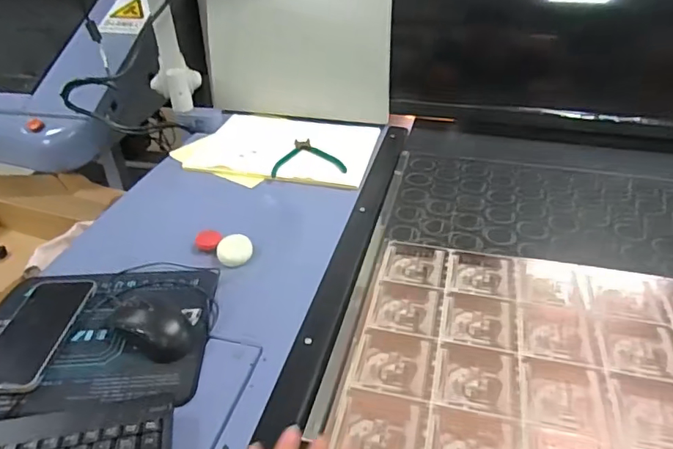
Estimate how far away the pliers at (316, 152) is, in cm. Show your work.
Opposite edges: (270, 173), (347, 167)
Real size across the view: about 13.7 cm
Apparent size = sqrt((347 - 270)^2 + (173 - 167)^2) = 77 px
Focal length: about 510 px
Distance = focal length * real size / apparent size = 510 * 13.7 / 77 = 90.7 cm
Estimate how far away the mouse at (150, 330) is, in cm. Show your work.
Opposite edges: (120, 302), (186, 354)
Real size across the view: about 9.3 cm
Apparent size = sqrt((186 - 120)^2 + (354 - 302)^2) = 84 px
Distance = focal length * real size / apparent size = 510 * 9.3 / 84 = 56.5 cm
